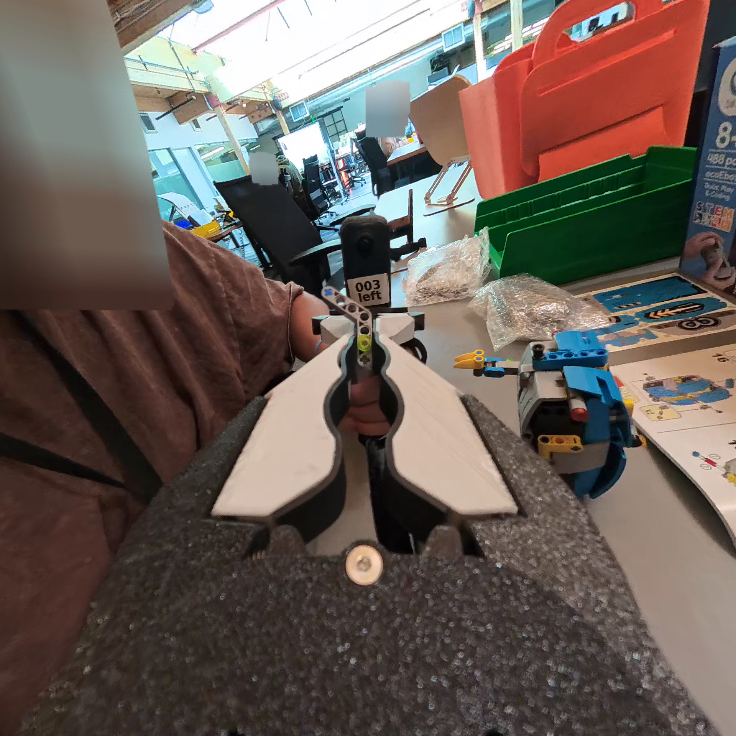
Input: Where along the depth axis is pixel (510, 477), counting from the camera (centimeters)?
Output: 7.1
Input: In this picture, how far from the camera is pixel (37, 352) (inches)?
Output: 9.8
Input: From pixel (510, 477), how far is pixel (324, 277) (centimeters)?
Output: 155.6
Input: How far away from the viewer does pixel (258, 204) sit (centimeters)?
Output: 121.4
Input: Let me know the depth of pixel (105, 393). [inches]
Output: 11.2
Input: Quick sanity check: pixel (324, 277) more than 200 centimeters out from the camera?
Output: no
